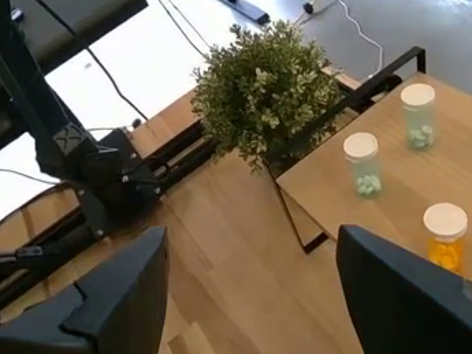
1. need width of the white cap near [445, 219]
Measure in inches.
About 1.0 in.
